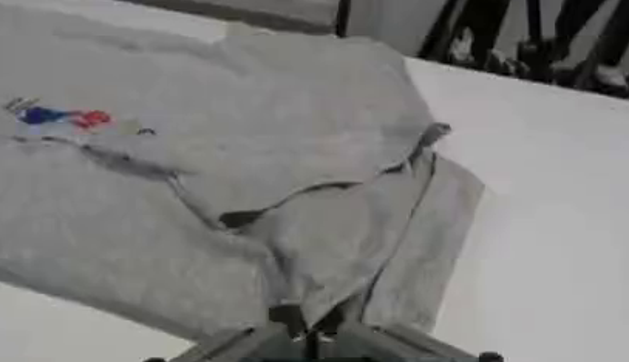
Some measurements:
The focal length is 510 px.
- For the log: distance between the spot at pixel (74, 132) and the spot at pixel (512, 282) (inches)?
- 11.0 in.
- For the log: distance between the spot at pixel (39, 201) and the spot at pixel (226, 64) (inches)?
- 8.8 in.
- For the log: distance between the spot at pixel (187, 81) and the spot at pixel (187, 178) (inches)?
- 5.7 in.
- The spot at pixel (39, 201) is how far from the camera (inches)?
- 10.3 in.
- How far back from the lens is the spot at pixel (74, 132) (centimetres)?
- 31.9 cm.
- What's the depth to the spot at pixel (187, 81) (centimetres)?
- 40.8 cm.
